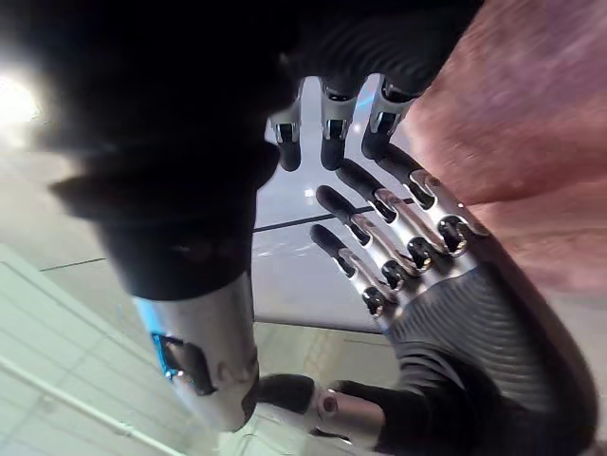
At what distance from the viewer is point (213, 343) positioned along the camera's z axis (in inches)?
3.03

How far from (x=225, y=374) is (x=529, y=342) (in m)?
0.104

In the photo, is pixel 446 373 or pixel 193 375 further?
pixel 446 373

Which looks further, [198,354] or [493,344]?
[493,344]

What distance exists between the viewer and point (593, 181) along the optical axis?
5.73 inches

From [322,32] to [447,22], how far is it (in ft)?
0.106

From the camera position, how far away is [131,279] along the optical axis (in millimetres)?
67

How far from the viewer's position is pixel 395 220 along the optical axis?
0.160m

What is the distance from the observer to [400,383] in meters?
0.131

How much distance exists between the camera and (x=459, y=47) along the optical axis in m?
0.169

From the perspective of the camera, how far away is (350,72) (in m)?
0.078

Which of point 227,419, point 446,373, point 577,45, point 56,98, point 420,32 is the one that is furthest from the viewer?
point 577,45

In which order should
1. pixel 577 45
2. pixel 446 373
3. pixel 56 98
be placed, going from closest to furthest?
pixel 56 98 < pixel 446 373 < pixel 577 45

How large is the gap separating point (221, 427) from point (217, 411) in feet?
0.034

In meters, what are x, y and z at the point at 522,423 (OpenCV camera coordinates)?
(0.082, 0.067, 0.101)

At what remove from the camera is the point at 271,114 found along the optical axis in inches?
2.37

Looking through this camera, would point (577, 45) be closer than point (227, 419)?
No

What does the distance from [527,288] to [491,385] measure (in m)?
0.040

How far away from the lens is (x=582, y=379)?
3.75 inches

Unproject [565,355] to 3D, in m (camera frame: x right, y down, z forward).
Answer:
(0.094, 0.041, 0.097)

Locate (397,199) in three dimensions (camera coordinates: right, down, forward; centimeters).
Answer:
(5.8, -2.1, 16.0)

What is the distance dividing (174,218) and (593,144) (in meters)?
0.196

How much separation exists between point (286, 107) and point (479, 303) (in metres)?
0.106
